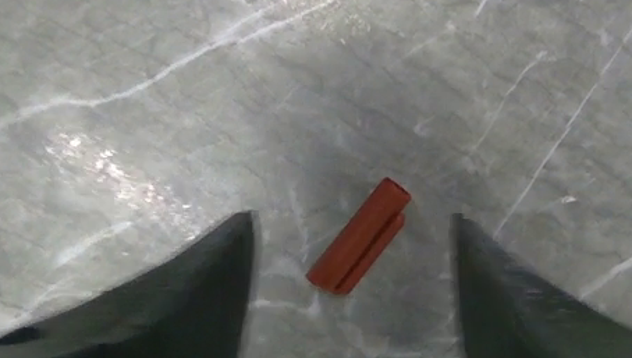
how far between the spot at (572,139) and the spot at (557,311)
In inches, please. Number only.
4.8
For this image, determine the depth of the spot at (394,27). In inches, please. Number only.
7.3
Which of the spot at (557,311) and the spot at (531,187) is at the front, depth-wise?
spot at (557,311)
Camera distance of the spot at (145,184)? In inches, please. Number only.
7.7
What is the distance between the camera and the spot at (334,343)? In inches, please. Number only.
8.1
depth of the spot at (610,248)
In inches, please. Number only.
7.8
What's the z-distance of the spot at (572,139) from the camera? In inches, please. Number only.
7.5
